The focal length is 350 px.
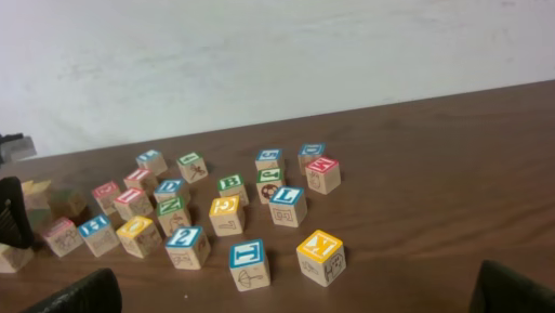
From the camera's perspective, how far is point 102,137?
0.67m

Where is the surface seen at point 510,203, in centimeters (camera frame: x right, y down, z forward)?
(23.0, 4.6, 33.5)

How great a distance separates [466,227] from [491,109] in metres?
0.28

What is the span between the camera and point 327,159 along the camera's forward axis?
0.42 metres

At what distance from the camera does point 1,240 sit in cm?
36.7

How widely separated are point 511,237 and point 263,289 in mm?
224

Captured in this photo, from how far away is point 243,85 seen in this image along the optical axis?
603mm

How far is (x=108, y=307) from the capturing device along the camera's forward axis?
8.9cm

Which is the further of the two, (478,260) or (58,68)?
(58,68)

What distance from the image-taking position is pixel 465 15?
1.717 ft

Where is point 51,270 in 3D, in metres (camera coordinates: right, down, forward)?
(-0.249, 0.126, 0.388)

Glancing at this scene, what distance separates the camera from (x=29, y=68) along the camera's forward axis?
61.7cm

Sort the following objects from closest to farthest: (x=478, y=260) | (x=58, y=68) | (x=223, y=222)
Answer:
(x=478, y=260), (x=223, y=222), (x=58, y=68)

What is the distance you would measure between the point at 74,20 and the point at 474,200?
0.63 m

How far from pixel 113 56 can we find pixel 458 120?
554mm

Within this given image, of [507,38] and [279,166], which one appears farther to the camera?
[507,38]

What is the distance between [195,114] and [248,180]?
0.733ft

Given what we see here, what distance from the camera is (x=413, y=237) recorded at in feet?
1.06

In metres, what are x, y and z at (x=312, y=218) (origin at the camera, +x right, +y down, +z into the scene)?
(0.038, 0.067, 0.377)

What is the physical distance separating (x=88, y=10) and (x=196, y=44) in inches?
6.79

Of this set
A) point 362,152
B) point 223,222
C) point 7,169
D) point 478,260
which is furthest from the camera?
point 7,169

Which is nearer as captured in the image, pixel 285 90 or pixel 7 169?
pixel 285 90

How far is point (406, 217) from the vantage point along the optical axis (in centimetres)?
34.8
